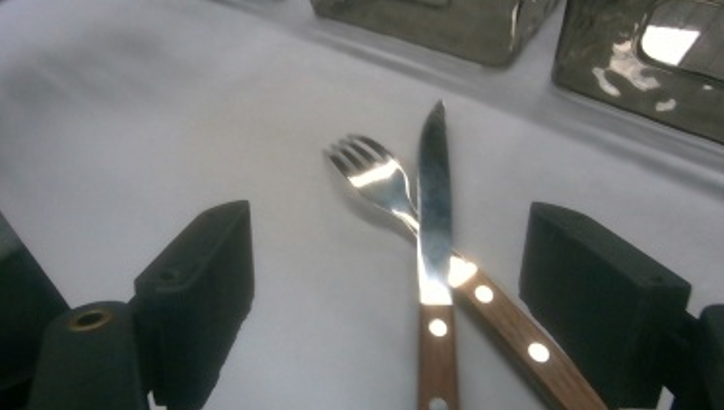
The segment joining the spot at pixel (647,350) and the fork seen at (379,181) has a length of 140 millimetres.
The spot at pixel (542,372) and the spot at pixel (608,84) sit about 137 millimetres from each other.
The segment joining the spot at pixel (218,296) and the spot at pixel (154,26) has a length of 339 millimetres.
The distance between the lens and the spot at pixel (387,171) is 199 millimetres.
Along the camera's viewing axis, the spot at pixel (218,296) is 77 millimetres out.
